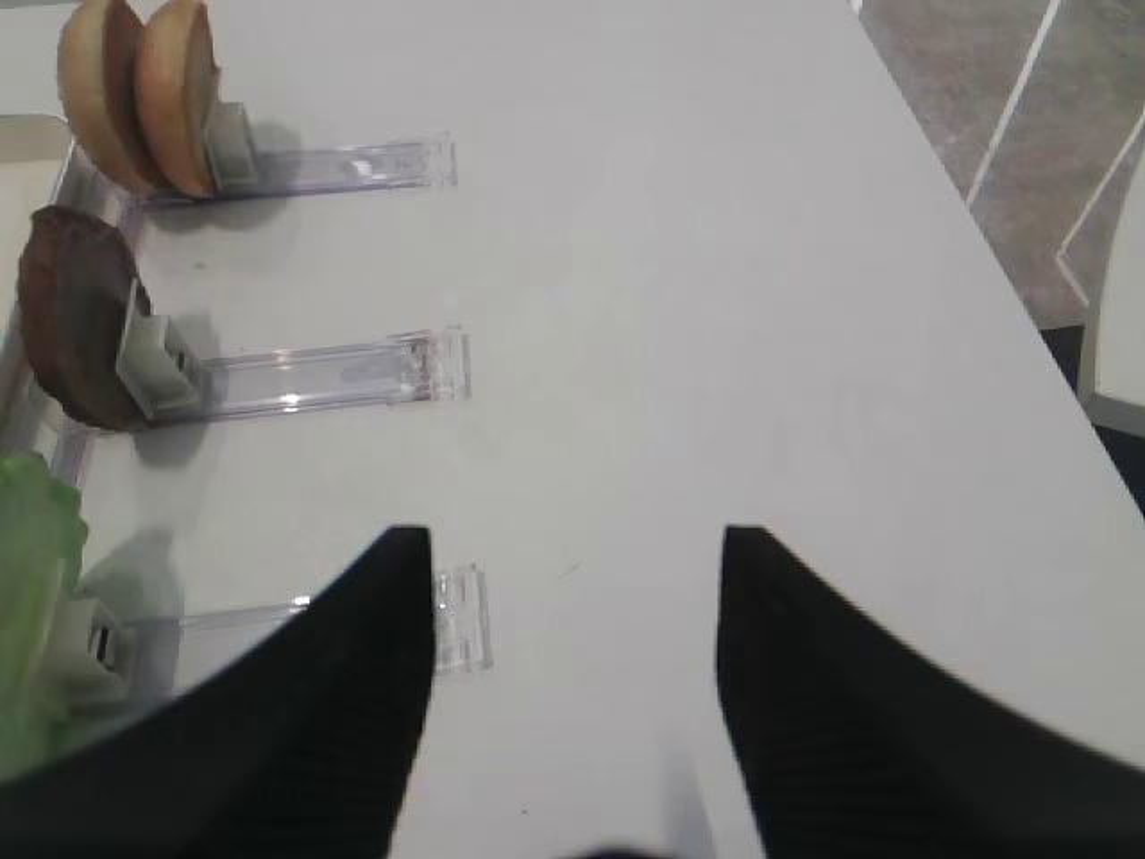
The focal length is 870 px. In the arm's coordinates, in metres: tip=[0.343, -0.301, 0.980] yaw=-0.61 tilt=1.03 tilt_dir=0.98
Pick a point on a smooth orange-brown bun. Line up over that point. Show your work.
Smooth orange-brown bun: pixel (176, 72)
Where the gripper would land: (586, 857)
Gap right in the image ≈ -0.187 m
Gap up in the image ≈ 0.311 m
Image right, in the arm's axes = (cos(yaw), sin(yaw)) = (cos(-0.61), sin(-0.61)) = (0.820, -0.573)
Image up, in the arm's axes = (-sin(yaw), cos(yaw)) = (0.573, 0.820)
Move = gap right × image right + gap up × image up = -0.187 × (0.820, -0.573) + 0.311 × (0.573, 0.820) = (0.025, 0.362) m
New position = tip + move = (0.343, -0.301) + (0.025, 0.362) = (0.368, 0.061) m
Distance to move = √(0.025² + 0.362²) = 0.363 m
Lined up to begin with (within 0.02 m)? 0.363 ≥ 0.02, so no
